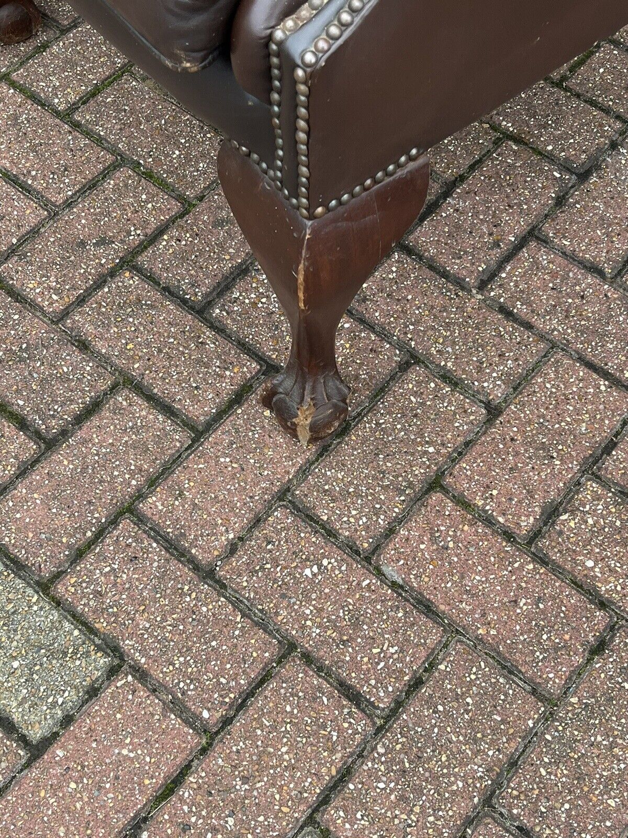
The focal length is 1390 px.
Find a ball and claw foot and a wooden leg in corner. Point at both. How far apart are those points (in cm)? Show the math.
Ball and claw foot: at (307, 403), depth: about 126.5 cm
Wooden leg in corner: at (316, 277), depth: about 111.1 cm
Offset across the image: about 9.9 cm
Depth offset = 126.5 - 111.1 = 15.4 cm
Total distance = sqrt(offset across the image^2 + depth offset^2) = sqrt(9.9^2 + 15.4^2) = 18.3 cm
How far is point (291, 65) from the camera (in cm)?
97.8
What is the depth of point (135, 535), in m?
1.257
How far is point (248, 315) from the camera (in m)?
1.373
